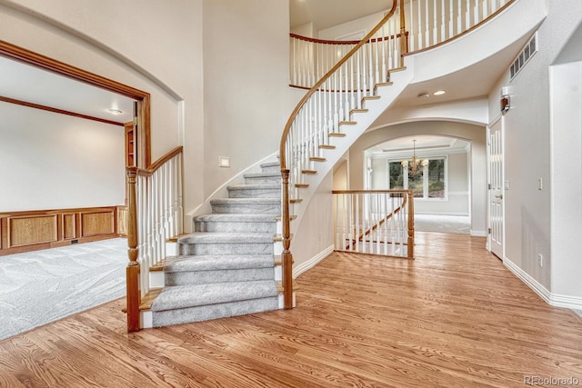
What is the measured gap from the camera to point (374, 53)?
5.46m

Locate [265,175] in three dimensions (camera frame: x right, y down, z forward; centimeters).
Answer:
(-36, -26, 362)

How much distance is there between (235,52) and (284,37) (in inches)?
50.4

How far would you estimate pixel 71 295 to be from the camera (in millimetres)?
2627

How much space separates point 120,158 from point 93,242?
2001 millimetres

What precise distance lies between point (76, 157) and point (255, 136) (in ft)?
13.4

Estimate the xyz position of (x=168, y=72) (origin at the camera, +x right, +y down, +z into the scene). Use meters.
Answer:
(-1.41, -1.40, 2.86)

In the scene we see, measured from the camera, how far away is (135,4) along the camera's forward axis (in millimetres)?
2543

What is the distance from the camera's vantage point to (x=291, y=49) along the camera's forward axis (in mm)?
5008

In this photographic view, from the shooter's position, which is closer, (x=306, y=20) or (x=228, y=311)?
(x=228, y=311)

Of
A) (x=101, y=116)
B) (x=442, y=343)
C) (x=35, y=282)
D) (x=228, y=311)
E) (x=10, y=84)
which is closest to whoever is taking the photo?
(x=442, y=343)

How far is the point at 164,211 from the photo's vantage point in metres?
2.57

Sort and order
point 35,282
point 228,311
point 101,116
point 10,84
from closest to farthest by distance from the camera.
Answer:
point 228,311, point 35,282, point 10,84, point 101,116

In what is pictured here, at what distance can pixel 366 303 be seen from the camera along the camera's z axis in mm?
2385

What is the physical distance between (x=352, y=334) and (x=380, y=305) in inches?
23.5

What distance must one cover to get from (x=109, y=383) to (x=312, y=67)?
208 inches

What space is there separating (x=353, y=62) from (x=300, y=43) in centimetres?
154

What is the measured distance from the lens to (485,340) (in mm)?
1757

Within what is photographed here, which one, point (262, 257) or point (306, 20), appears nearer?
point (262, 257)

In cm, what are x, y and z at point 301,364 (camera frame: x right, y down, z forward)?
(7, 107, 155)

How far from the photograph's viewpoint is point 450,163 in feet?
33.1

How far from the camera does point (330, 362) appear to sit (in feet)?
5.16

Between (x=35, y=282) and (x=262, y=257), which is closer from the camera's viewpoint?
(x=262, y=257)
